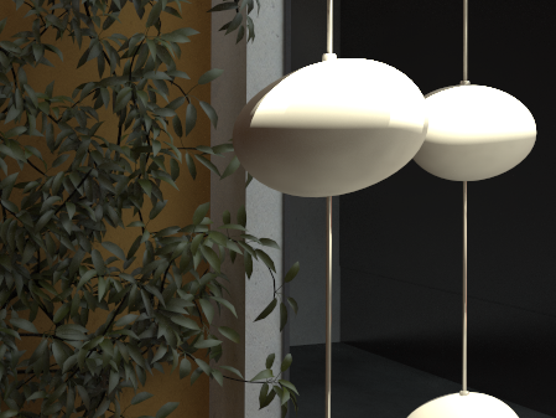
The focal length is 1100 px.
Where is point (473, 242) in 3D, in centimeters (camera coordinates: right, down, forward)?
(129, 22, 742)

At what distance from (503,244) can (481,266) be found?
278 mm

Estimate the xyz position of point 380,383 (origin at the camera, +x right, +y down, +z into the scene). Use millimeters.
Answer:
(688, 1170, 7599)

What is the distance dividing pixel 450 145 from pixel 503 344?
6.74m

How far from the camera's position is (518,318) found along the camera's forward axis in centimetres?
707

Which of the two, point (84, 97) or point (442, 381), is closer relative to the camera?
point (84, 97)

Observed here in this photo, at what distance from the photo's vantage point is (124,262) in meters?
3.07

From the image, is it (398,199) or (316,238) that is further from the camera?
(316,238)

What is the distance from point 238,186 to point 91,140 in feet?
1.52

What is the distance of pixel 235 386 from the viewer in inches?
127

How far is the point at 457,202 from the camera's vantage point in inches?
297

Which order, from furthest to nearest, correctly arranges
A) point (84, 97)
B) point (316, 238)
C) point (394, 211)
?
point (316, 238) → point (394, 211) → point (84, 97)

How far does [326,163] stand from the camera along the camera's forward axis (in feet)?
1.51

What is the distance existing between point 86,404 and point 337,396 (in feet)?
14.8

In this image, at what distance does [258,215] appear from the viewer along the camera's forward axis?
314cm

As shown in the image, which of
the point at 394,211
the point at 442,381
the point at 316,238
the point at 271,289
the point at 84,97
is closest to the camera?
the point at 84,97

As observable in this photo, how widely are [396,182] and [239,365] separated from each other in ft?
16.9

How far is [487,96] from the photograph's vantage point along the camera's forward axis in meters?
0.67

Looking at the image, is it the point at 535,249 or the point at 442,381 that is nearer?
the point at 535,249

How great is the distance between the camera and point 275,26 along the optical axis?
3.13 meters

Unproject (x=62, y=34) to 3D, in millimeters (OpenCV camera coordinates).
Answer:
(-564, -456, 2824)

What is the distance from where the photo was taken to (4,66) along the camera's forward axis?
2766 millimetres

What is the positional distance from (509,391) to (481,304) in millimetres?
581
